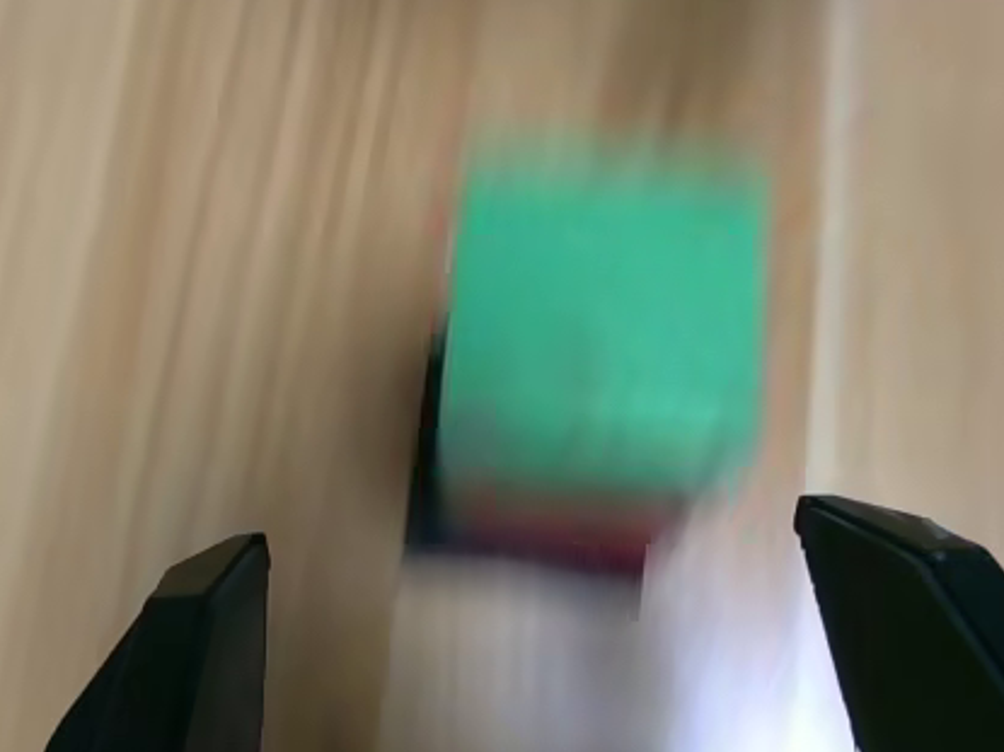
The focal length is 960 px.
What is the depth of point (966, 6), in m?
0.222
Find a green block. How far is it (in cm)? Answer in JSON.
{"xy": [603, 334], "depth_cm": 12.4}
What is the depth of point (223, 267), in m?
0.214
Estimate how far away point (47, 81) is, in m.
0.227
